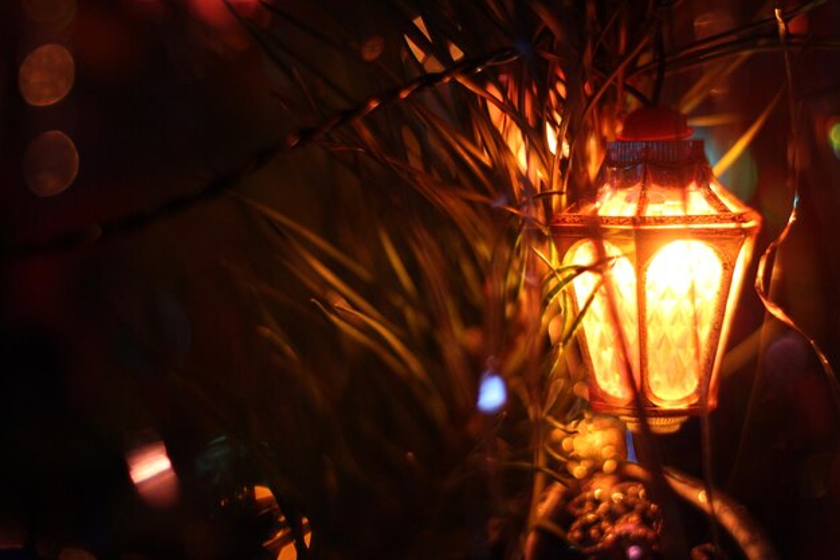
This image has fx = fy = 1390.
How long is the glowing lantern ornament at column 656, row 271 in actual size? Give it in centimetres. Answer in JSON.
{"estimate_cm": 6.0}
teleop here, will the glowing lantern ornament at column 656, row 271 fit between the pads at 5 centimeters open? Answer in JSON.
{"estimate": true}
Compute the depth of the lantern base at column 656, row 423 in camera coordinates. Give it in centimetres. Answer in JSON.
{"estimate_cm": 26.8}
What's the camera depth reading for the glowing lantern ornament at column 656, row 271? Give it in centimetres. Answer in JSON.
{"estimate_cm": 25.7}
